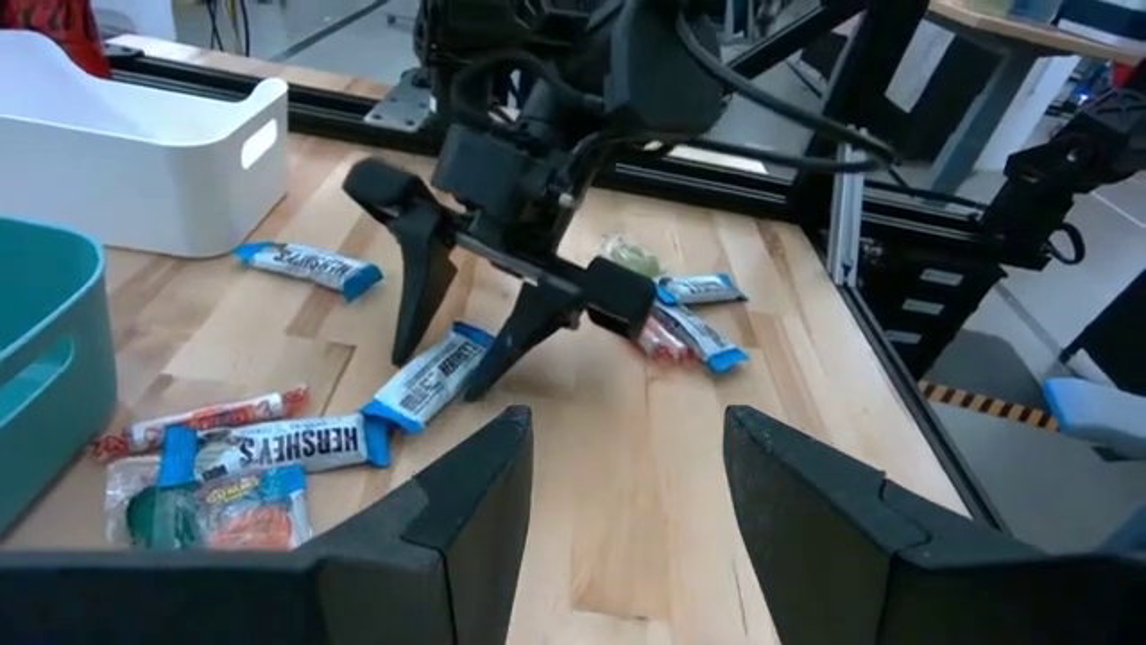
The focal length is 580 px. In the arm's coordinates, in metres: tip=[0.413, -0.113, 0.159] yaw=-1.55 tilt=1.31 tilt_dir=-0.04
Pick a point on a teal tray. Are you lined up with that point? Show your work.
Teal tray: pixel (58, 352)
Spot straight below the gripper: below the picture
Offset right in the picture ≈ -0.196 m
Offset up in the picture ≈ 0.100 m
Picture right, in the arm's axes = (cos(yaw), sin(yaw)) = (cos(-1.55), sin(-1.55)) = (0.021, -1.000)
Picture up, in the arm's axes = (-sin(yaw), cos(yaw)) = (1.000, 0.021)
Move = offset right × picture right + offset up × picture up = -0.196 × (0.021, -1.000) + 0.100 × (1.000, 0.021) = (0.096, 0.198) m
Goal = tip + move = (0.413, -0.113) + (0.096, 0.198) = (0.509, 0.085) m
Length of the move = √(0.096² + 0.198²) = 0.220 m
Lined up (within 0.02 m)? 0.220 ≥ 0.02, so no
